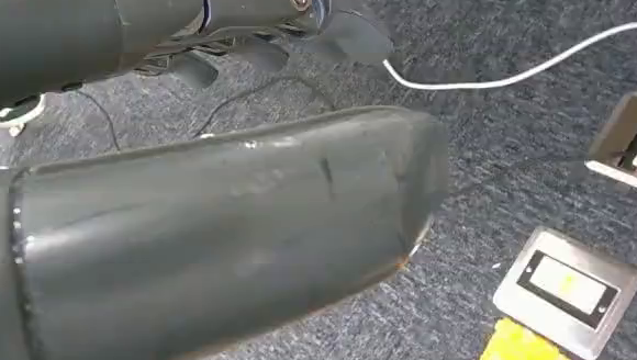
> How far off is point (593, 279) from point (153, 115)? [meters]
0.800 m.
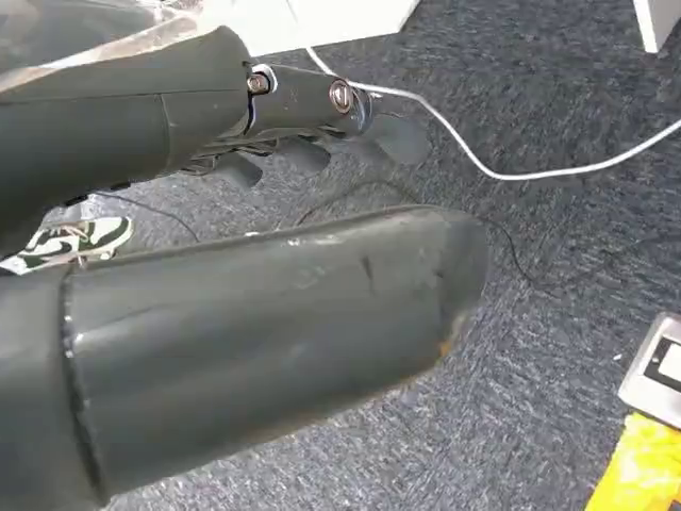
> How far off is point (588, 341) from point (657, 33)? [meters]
0.435 m.
